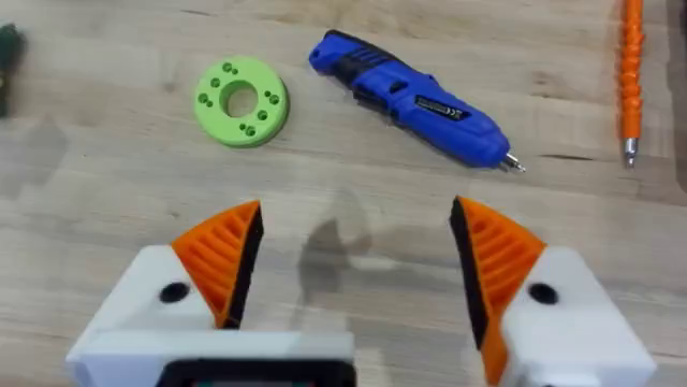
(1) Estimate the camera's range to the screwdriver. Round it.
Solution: 0.35m
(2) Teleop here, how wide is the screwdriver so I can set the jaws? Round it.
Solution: 0.05m
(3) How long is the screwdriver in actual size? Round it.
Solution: 0.23m
